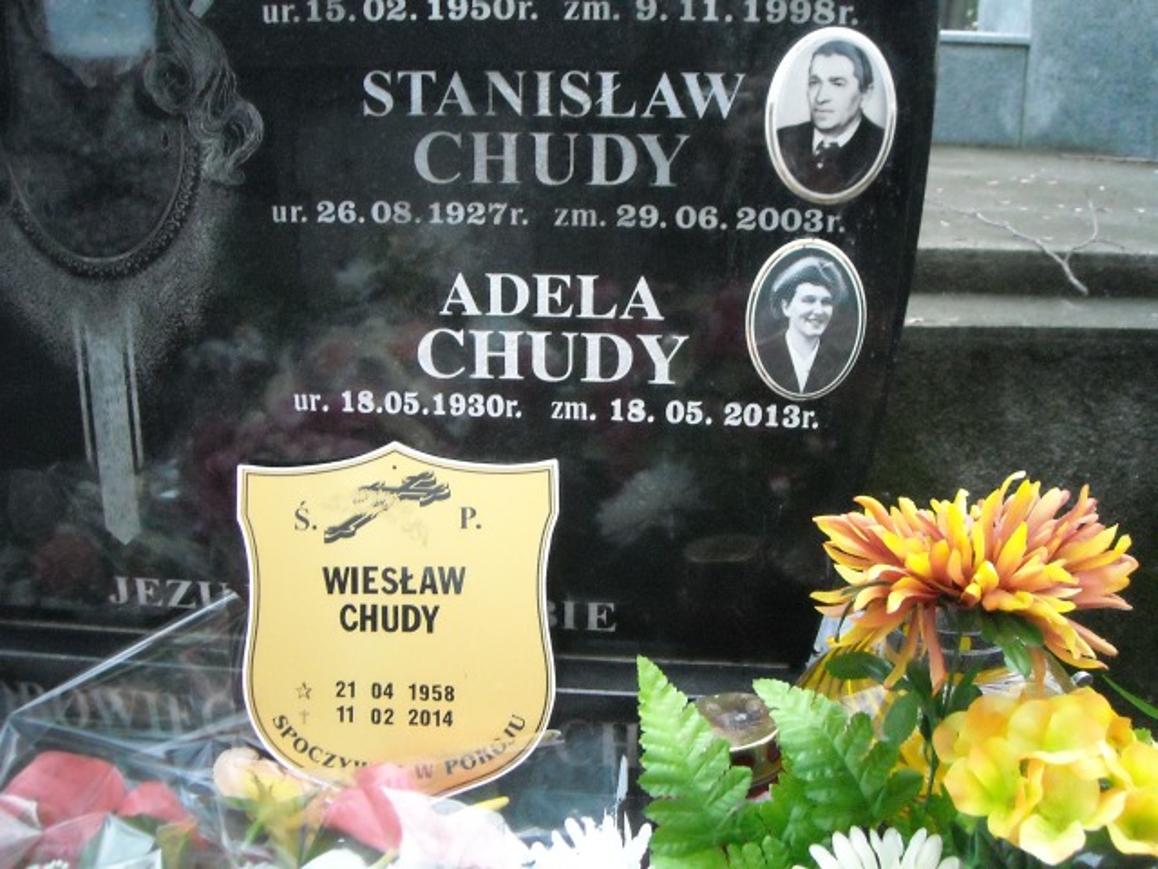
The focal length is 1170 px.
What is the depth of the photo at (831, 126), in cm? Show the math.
Edges: (830, 27), (830, 205)
Actual size ≈ 12.4 cm
Size in the image = 205 − 27 = 178 px
Depth = focal length × actual size / size in the image = 1170 × 12.4 / 178 = 81.5 cm
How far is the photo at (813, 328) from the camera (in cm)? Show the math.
Edges: (806, 240), (806, 397)
Actual size ≈ 11.4 cm
Size in the image = 397 − 240 = 157 px
Depth = focal length × actual size / size in the image = 1170 × 11.4 / 157 = 85.0 cm
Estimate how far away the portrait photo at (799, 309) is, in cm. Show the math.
Edges: (806, 238), (806, 399)
Actual size ≈ 11.7 cm
Size in the image = 399 − 238 = 161 px
Depth = focal length × actual size / size in the image = 1170 × 11.7 / 161 = 85.0 cm
